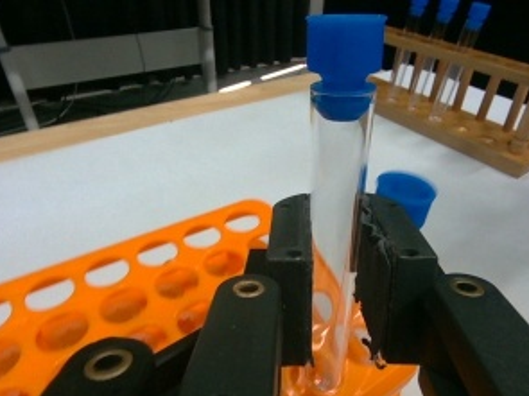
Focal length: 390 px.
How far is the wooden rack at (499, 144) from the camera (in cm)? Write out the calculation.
Physical span ≈ 9.0 cm
Edges: (456, 149), (483, 52)
Apparent span = √((483 − 456)² + (149 − 52)²) = 101 px
Distance = focal length × physical span ÷ apparent span = 390 × 9.0 ÷ 101 = 34.8 cm
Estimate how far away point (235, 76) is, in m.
2.364
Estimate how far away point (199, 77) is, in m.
2.222
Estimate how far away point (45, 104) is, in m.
1.825
